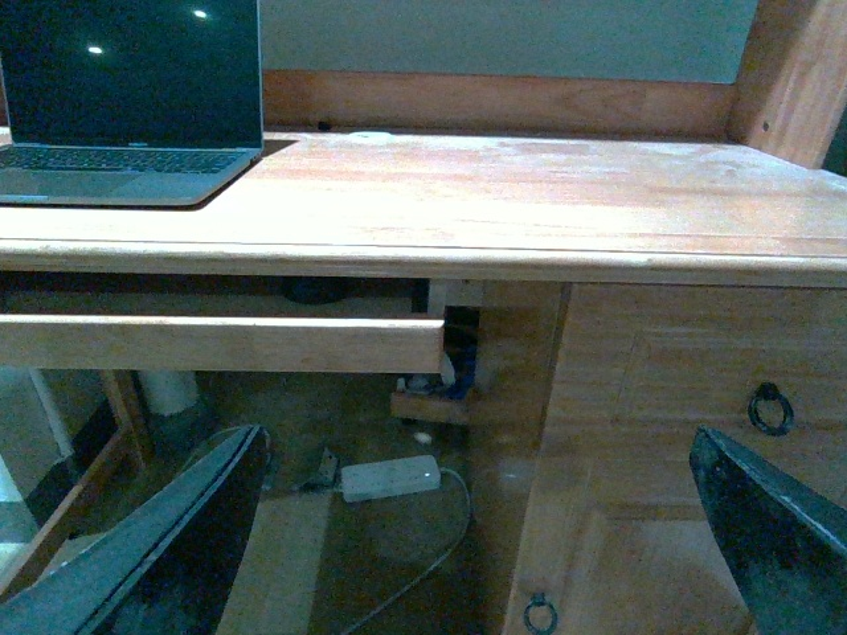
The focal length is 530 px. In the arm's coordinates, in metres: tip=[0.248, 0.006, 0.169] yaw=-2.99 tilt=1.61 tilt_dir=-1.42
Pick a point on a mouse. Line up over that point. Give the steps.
Mouse: at (319, 290)
Spot straight below the gripper: below the picture
Error right in the picture ≈ -0.090 m
Error up in the picture ≈ 0.282 m
Picture right, in the arm's axes = (cos(yaw), sin(yaw)) = (cos(-2.99), sin(-2.99)) = (-0.989, -0.151)
Picture up, in the arm's axes = (-sin(yaw), cos(yaw)) = (0.151, -0.989)
Move = error right * picture right + error up * picture up = -0.090 * (-0.989, -0.151) + 0.282 * (0.151, -0.989) = (0.132, -0.265) m
New position = tip + move = (0.248, 0.006) + (0.132, -0.265) = (0.380, -0.259) m
Distance to move = sqrt(0.132^2 + (-0.265)^2) = 0.296 m
Lined up before the move (within 0.02 m)? 0.296 >= 0.02, so no
